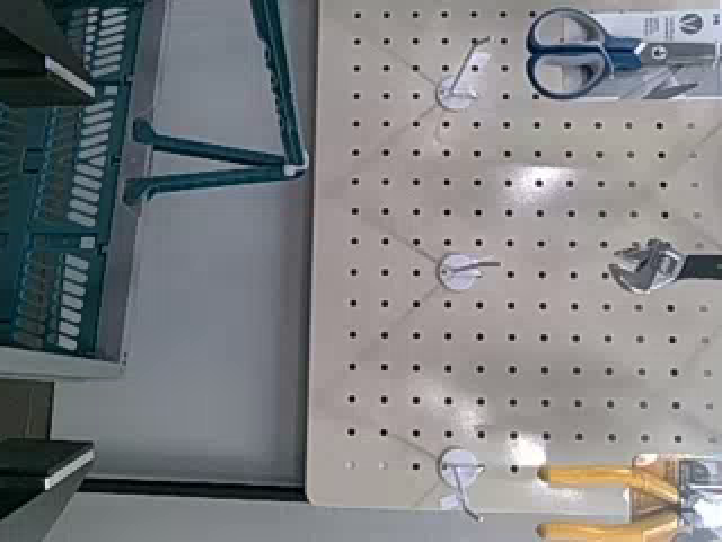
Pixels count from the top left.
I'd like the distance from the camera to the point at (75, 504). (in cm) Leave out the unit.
42.4

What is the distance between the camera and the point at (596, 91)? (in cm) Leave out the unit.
40.0

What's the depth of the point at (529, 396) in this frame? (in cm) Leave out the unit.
44.8

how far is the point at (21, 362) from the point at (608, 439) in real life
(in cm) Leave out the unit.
45.4

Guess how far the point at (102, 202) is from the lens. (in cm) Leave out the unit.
31.9

